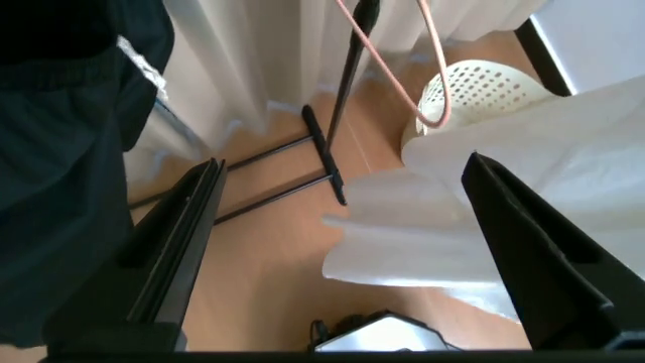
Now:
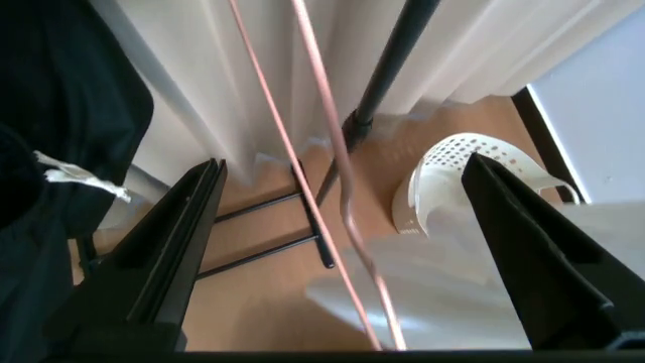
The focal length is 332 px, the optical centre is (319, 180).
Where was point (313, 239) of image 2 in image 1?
[328, 178]
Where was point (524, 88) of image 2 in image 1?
[527, 19]
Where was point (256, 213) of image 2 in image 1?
[271, 158]
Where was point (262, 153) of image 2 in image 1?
[273, 101]
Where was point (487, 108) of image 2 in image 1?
[490, 43]
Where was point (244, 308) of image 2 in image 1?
[267, 245]
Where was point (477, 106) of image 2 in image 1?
[480, 42]
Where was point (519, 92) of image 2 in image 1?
[522, 24]
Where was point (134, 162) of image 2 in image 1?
[159, 97]
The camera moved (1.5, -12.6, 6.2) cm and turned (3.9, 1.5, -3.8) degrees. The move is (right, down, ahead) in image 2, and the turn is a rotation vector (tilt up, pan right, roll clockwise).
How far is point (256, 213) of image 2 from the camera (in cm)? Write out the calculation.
In image 1: (271, 158)
Lens distortion: small
Corrected for the turn = (271, 158) rotated by (-3.9, -1.5, 3.8) degrees = (263, 177)
Disparity in y = 177 − 213 = -36 px
Pixels from centre = 177 − 180 = -3 px
Depth = (focal length × move down − pixels from centre × move ahead) / disparity = (332 × (-12.6) − (-3) × 6.2) / (-36) = (-4183.2 − (-18.6)) / (-36) = -4164.6 / (-36) = 115.7 cm
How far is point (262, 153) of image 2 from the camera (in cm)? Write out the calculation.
In image 1: (273, 101)
Lens distortion: small
Corrected for the turn = (273, 101) rotated by (-3.9, -1.5, 3.8) degrees = (269, 121)
Disparity in y = 121 − 153 = -32 px
Pixels from centre = 121 − 180 = -59 px
Depth = (focal length × move down − pixels from centre × move ahead) / disparity = (332 × (-12.6) − (-59) × 6.2) / (-32) = (-4183.2 − (-365.8)) / (-32) = -3817.4 / (-32) = 119.3 cm
